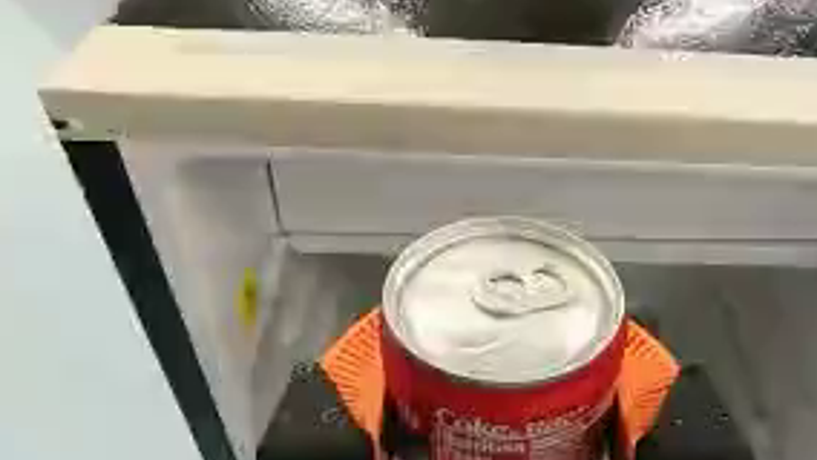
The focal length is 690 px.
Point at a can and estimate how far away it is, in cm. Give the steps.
Location: (504, 311)
Edge pixels: (401, 418), (605, 418)
Span in the image = 605 − 401 = 204 px
Physical span ≈ 4.6 cm
Distance from the camera = focal length × physical span / span in the image = 690 × 4.6 / 204 = 15.6 cm
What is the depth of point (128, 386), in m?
1.040
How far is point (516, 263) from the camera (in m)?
0.170
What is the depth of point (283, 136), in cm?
25.8
